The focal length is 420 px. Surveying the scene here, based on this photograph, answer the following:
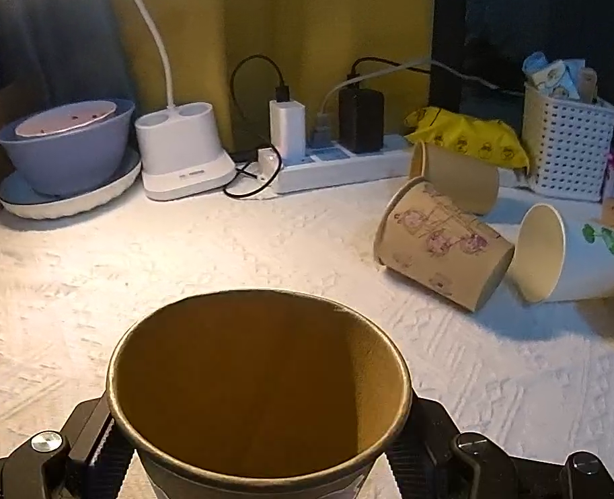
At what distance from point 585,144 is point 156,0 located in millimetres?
486

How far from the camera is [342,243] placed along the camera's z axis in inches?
13.62

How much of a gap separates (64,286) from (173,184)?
0.565 feet

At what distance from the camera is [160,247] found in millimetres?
339

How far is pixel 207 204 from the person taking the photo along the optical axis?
1.331ft

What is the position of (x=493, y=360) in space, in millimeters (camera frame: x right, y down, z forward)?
(118, 68, 235)

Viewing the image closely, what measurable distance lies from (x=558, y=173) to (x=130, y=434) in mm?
475

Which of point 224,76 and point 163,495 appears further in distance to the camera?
point 224,76

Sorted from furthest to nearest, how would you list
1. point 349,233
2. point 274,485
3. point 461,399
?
point 349,233, point 461,399, point 274,485

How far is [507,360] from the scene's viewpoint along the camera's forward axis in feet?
0.764

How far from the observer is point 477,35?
1.569 ft

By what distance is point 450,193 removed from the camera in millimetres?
355

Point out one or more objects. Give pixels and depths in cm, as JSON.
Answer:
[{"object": "white cloth", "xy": [62, 296], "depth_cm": 27.6}, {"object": "cup", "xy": [257, 438], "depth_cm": 13.9}]

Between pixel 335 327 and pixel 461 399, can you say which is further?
pixel 461 399

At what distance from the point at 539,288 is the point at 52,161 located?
1.448 ft

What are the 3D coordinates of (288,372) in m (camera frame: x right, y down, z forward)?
(-0.006, 0.040, 0.132)

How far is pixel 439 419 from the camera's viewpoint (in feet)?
0.301

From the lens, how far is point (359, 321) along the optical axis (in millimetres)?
114
